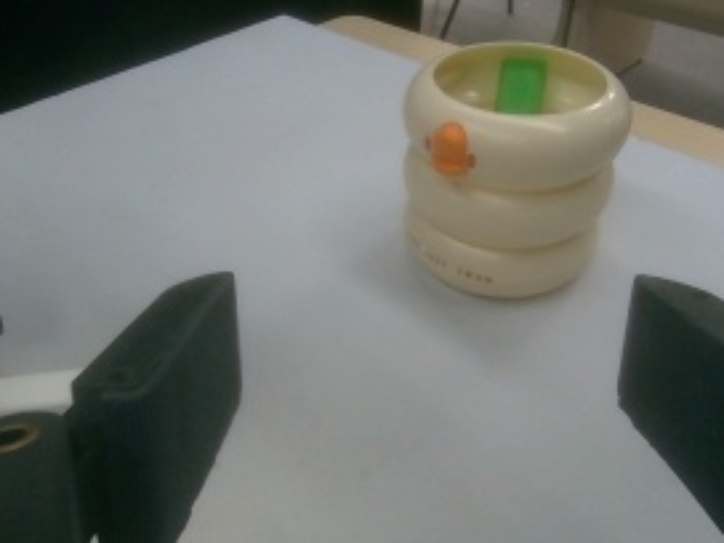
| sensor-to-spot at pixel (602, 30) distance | 1.778m |
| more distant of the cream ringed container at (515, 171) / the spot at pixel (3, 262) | The spot at pixel (3, 262) |
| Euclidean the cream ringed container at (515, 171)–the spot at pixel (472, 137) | 0.023m |
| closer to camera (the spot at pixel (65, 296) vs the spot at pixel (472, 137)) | The spot at pixel (472, 137) |
